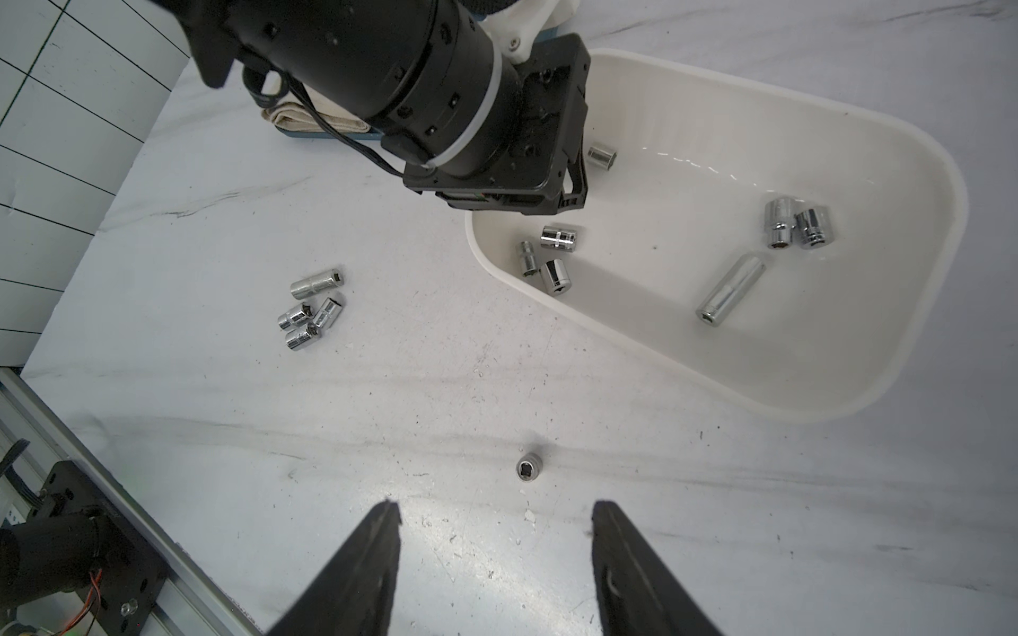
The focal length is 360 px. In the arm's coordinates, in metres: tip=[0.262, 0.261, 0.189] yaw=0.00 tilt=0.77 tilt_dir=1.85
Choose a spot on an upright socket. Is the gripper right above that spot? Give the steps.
Upright socket: at (531, 468)
Spot straight below the gripper: (560, 459)
Error right in the picture ~ -0.018 m
Error up in the picture ~ -0.003 m
Picture right, in the arm's axes = (cos(yaw), sin(yaw)) = (cos(0.00), sin(0.00)) = (1.000, 0.000)
Picture up, in the arm's axes = (-sin(yaw), cos(yaw)) = (0.000, 1.000)
Move = error right * picture right + error up * picture up = -0.018 * (1.000, 0.000) + (-0.003) * (0.000, 1.000) = (-0.018, -0.003) m
Target = tip + move = (0.262, 0.261) + (-0.018, -0.003) = (0.244, 0.258) m
Length of the move = sqrt((-0.018)**2 + (-0.003)**2) = 0.018 m
Lined up (within 0.02 m)? 0.018 < 0.02, so yes
